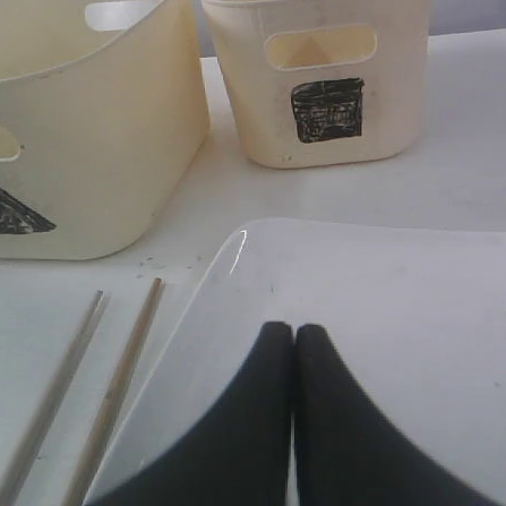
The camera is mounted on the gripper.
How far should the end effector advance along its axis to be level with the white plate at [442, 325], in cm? 17.2 centimeters
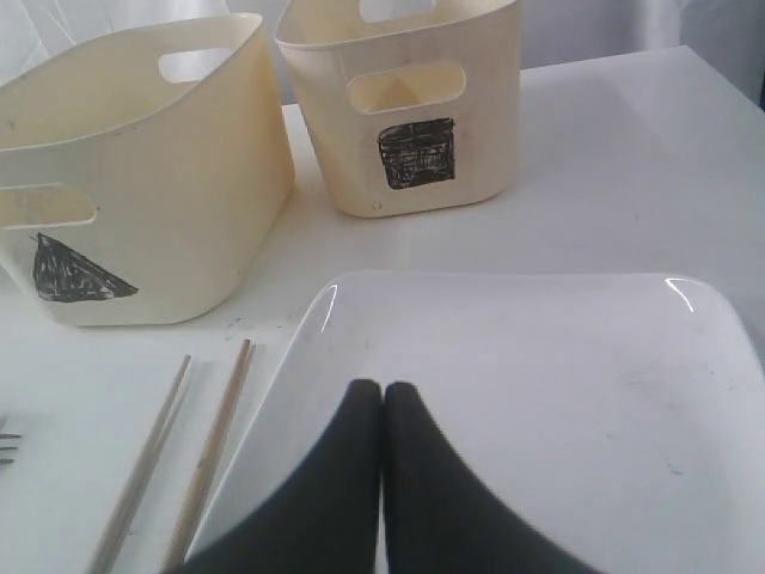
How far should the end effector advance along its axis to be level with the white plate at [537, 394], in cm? 16.2 centimeters
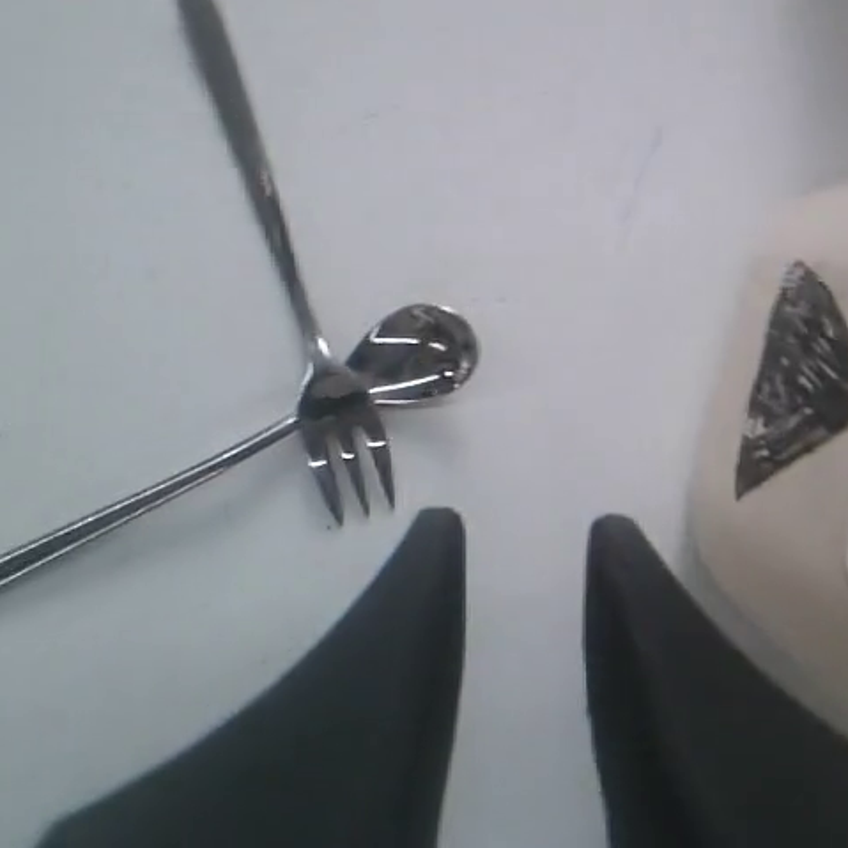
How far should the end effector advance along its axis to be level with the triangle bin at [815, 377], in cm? 13.2 centimeters
